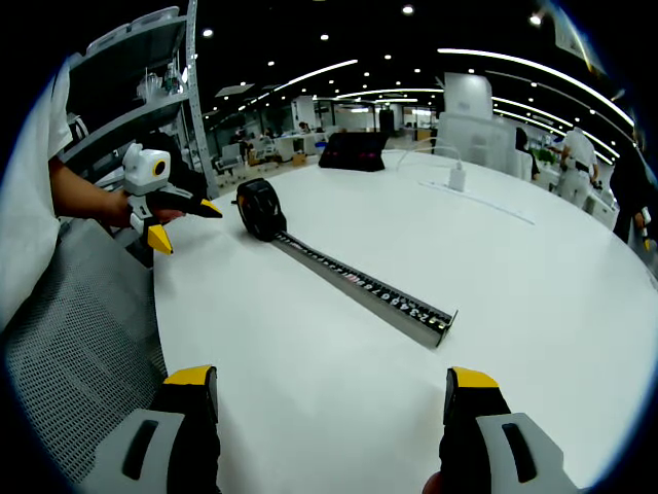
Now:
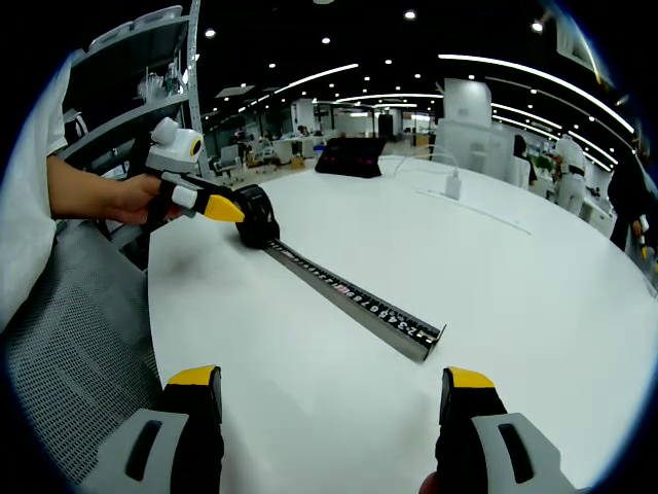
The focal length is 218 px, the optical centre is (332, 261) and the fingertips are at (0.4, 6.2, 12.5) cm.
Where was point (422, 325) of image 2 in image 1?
[433, 311]
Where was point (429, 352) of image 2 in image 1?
[442, 338]
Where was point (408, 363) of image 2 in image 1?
[420, 350]
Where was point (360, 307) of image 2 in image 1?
[371, 295]
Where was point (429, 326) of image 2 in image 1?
[440, 312]
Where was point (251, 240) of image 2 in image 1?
[258, 233]
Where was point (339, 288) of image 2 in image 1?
[349, 277]
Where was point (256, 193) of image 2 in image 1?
[262, 187]
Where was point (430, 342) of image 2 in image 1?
[442, 328]
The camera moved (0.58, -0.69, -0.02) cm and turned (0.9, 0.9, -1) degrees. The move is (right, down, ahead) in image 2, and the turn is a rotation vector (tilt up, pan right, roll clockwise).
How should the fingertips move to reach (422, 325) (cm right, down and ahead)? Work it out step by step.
Match in image 1: (433, 311)
Lens distortion: small
With the camera's turn undone = (433, 311) rotated by (-0.9, -0.9, 1) degrees = (428, 316)
Disparity in y = 316 - 325 = -9 px, too small to triangulate
Depth by eye ≈ 15.9 cm
Right of the camera ≈ 7.2 cm
Down from the camera ≈ 5.1 cm
From the fingertips = (right, down, depth) - fingertips = (7.2, 5.1, 15.9) - (0.4, 6.2, 12.5) = (6.8, -1.1, 3.4) cm
If I closed now, would that point be between the fingertips? no
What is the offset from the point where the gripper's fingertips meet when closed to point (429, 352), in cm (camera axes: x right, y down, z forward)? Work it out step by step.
Match in image 1: (442, 338)
Lens distortion: too large to triangulate
Depth by eye ≈ 14.0 cm
Right of the camera ≈ 7.2 cm
Down from the camera ≈ 6.7 cm
From the fingertips = (right, down, depth) - fingertips = (7.2, 6.7, 14.0) - (0.4, 6.2, 12.5) = (6.8, 0.5, 1.5) cm
If I closed now, would that point be between the fingertips? no
